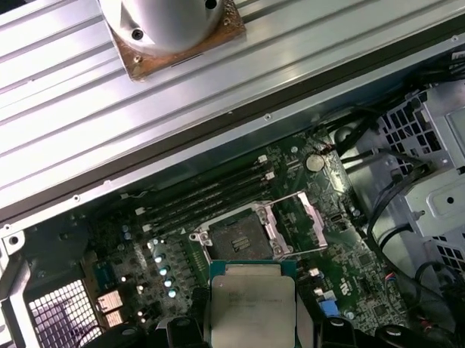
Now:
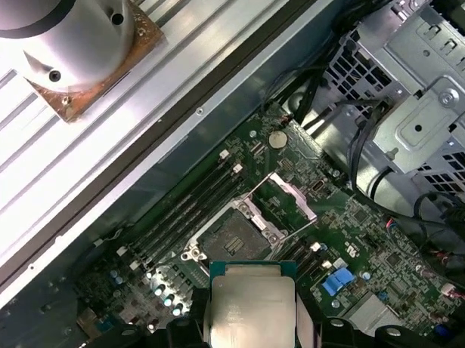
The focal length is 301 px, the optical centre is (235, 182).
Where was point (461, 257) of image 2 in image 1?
[445, 331]
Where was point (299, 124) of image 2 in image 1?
[339, 156]
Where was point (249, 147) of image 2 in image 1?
[286, 160]
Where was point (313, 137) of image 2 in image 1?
[347, 172]
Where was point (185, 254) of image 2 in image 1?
[194, 234]
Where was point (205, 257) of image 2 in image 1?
[211, 244]
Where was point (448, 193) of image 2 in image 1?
[454, 269]
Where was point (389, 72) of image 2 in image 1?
[442, 140]
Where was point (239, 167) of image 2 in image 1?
[271, 175]
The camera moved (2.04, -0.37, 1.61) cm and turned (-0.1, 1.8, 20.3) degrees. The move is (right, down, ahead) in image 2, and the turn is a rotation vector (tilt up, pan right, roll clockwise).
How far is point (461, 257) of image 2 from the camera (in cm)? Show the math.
In image 1: (445, 331)
Lens distortion: small
With the camera's turn undone = (445, 331) rotated by (0.1, -1.8, -20.3) degrees = (469, 248)
Parallax in y = 248 - 257 = -9 px, too small to triangulate
Depth by eye ≈ 30.7 cm
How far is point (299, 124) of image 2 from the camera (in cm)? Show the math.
In image 1: (339, 156)
Lens distortion: small
With the camera's turn undone = (339, 156) rotated by (0.1, -1.8, -20.3) degrees = (313, 123)
Parallax in x = 313 - 299 = 14 px
Pixels from centre = 313 - 235 = 78 px
Depth = (focal length · move right - pixels from centre · move ahead) / parallax = (301 · 2.04 - 78 · 1.61) / 14 = (614.04 - 125.58) / 14 = 488.46 / 14 = 34.9 cm
